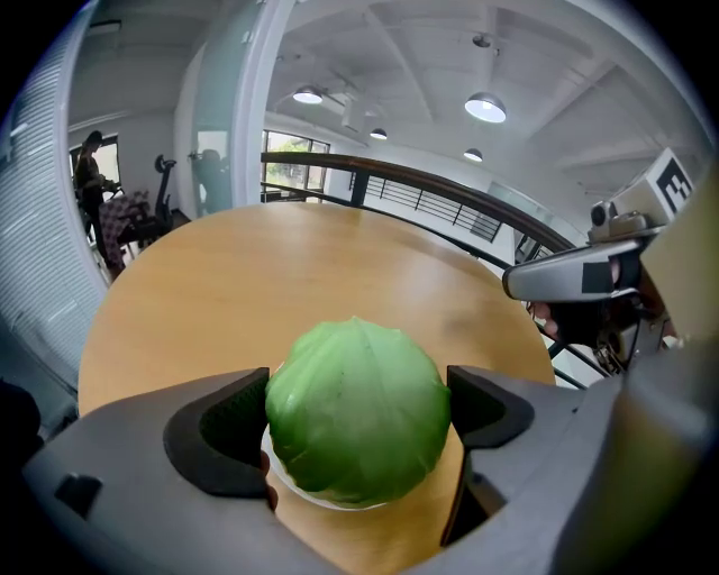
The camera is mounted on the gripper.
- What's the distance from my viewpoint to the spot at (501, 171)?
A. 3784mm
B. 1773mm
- A. 3784mm
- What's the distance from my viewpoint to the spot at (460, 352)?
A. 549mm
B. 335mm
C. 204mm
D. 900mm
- C. 204mm
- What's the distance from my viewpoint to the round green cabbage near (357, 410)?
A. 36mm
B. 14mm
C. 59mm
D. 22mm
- C. 59mm
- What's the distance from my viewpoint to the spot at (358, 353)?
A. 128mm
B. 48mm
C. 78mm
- C. 78mm
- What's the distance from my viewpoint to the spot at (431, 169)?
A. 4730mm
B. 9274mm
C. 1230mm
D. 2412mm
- A. 4730mm
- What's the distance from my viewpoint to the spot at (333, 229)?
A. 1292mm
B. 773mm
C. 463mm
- C. 463mm
